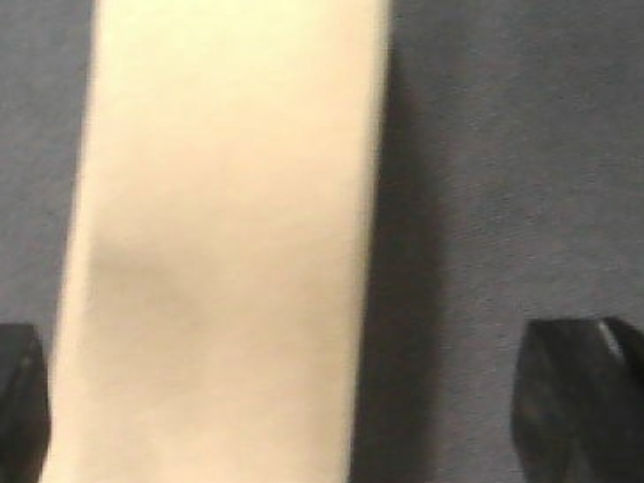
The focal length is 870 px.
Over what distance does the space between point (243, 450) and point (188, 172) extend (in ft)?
0.163

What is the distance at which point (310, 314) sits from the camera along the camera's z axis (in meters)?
0.158

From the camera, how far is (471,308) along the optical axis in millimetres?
304

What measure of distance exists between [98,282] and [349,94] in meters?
0.058

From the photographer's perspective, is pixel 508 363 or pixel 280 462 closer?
pixel 280 462

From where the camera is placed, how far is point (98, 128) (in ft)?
0.527

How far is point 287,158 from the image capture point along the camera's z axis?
158mm

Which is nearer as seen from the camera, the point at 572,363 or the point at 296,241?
the point at 572,363

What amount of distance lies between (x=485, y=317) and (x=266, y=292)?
15.8 centimetres

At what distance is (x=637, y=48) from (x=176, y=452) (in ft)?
0.706

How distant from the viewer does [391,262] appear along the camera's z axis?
0.308 metres

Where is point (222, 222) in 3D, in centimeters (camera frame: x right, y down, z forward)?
(-1.8, -0.3, 15.9)

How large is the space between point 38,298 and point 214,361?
18.8cm

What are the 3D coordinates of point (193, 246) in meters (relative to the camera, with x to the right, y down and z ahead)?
(-0.023, 0.001, 0.160)

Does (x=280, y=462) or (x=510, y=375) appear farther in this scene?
(x=510, y=375)

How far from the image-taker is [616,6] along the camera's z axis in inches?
11.70

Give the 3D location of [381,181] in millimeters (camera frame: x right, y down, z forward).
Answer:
(21, -21, 308)

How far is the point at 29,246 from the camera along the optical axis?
0.328 m

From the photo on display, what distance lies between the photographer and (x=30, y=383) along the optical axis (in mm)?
106

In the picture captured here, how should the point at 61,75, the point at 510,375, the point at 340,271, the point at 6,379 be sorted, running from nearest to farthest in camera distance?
the point at 6,379
the point at 340,271
the point at 510,375
the point at 61,75

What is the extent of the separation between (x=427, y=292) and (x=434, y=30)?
9.1cm

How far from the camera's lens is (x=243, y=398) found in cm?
15.9

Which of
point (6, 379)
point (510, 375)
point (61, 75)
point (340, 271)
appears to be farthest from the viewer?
point (61, 75)
